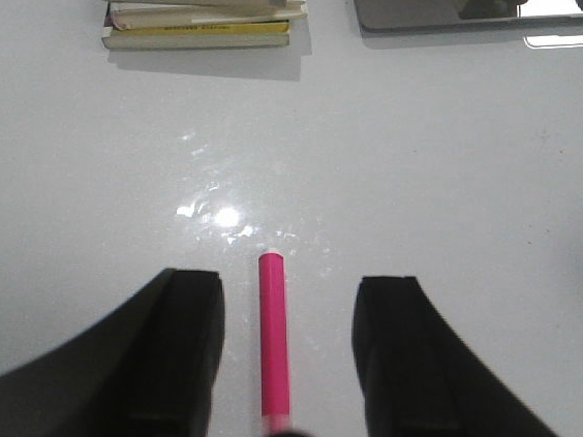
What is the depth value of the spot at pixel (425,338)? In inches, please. Estimated at 4 inches.
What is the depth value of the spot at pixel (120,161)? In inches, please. Estimated at 14 inches.
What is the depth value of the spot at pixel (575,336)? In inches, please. Estimated at 12 inches.
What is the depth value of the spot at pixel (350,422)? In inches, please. Estimated at 11 inches.
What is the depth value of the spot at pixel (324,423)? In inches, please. Estimated at 11 inches.
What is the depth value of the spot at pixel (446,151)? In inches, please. Estimated at 15 inches.
